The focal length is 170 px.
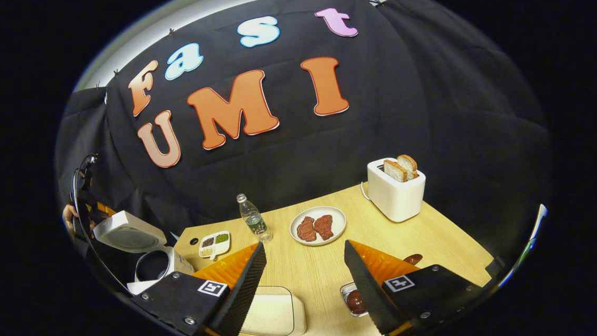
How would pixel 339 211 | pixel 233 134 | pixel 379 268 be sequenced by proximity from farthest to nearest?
pixel 233 134, pixel 339 211, pixel 379 268

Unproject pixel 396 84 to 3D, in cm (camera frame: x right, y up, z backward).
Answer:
(49.0, 47.5, -63.8)

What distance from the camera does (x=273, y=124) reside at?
682mm

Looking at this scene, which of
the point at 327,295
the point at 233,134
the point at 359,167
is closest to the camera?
the point at 327,295

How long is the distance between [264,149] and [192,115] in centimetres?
39.9

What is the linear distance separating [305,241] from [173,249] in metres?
0.472

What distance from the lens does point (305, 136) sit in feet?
2.344

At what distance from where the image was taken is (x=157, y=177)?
75.5 cm

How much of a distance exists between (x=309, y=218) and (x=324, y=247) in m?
0.165

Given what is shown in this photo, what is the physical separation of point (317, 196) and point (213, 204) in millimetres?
568

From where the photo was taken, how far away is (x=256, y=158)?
73.7cm

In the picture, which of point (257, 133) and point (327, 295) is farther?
point (257, 133)

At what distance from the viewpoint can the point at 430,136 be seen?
0.714m

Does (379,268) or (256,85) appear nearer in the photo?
(379,268)

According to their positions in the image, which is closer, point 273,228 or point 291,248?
point 291,248

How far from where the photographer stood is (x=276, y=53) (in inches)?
22.03

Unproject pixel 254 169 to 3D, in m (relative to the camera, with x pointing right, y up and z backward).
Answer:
(-0.205, -0.009, -0.758)

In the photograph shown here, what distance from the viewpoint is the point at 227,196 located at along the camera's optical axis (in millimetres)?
810

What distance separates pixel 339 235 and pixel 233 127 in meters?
0.639

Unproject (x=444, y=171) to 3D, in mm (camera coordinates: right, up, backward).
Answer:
(829, -22, -685)

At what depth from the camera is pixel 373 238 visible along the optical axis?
1.444 ft

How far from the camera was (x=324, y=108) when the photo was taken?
2.204 feet

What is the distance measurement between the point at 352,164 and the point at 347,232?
1.295ft
